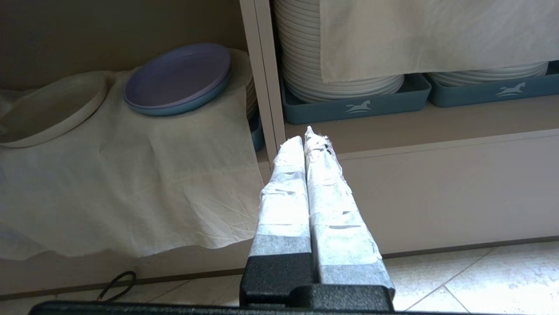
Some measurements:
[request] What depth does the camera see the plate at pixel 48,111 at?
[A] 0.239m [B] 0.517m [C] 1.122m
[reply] [B] 0.517m
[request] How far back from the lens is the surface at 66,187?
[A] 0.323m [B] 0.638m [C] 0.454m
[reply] [C] 0.454m
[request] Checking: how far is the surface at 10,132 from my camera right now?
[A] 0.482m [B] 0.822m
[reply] [A] 0.482m
